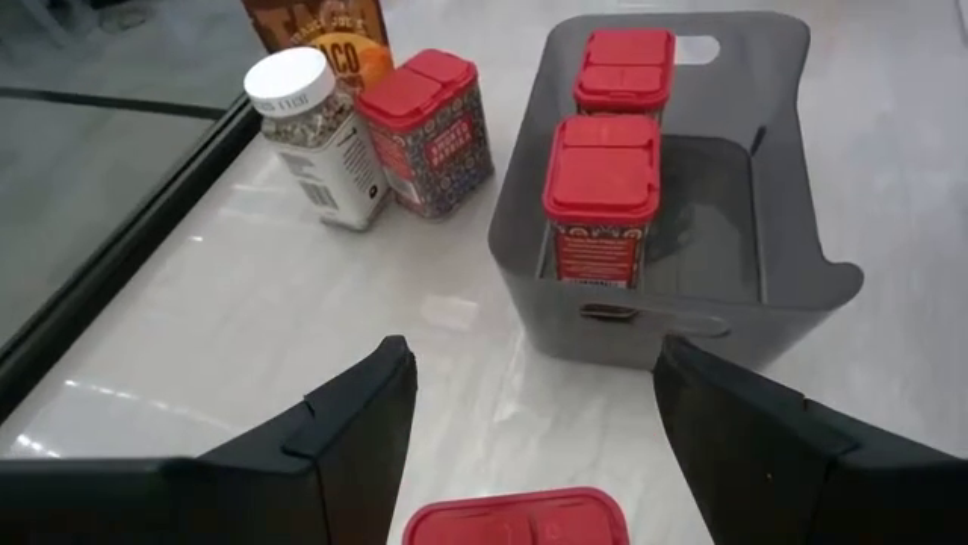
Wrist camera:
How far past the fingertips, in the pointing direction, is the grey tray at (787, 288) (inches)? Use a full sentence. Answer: The remaining forward travel before the fingers are even with the grey tray at (787, 288) is 5.8 inches.
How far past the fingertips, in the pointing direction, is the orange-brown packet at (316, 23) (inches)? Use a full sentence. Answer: The remaining forward travel before the fingers are even with the orange-brown packet at (316, 23) is 10.8 inches.
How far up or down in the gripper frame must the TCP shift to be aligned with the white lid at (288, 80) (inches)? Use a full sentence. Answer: The gripper's vertical error to the white lid at (288, 80), expressed in its own frame, is 2.6 inches up.
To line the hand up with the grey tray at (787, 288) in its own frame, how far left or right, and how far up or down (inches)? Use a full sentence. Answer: The sideways and vertical offset from the gripper's axis to the grey tray at (787, 288) is 5.9 inches right and 1.5 inches down.
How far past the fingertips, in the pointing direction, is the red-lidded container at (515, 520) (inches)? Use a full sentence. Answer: The remaining forward travel before the fingers are even with the red-lidded container at (515, 520) is 0.4 inches.
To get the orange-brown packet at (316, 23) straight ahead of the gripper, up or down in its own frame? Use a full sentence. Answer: For pointing at the orange-brown packet at (316, 23), the required vertical shift in the end effector's frame is up.
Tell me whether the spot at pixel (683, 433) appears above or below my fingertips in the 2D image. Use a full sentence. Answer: In the 2D image, the spot at pixel (683, 433) is below the fingertips.
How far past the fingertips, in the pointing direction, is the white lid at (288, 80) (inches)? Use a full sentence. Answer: The remaining forward travel before the fingers are even with the white lid at (288, 80) is 8.0 inches.
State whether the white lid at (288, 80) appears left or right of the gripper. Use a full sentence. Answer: Relative to the gripper, the white lid at (288, 80) is on the left.
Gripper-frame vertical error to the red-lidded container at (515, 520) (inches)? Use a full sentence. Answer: The gripper's vertical error to the red-lidded container at (515, 520), expressed in its own frame, is 2.2 inches down.
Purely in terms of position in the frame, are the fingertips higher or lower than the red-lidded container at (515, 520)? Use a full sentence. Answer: In the frame, the fingertips appear higher than the red-lidded container at (515, 520).
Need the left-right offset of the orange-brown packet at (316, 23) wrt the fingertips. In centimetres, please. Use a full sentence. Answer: The off-center distance of the orange-brown packet at (316, 23) from the gripper centerline is 12.8 centimetres left.
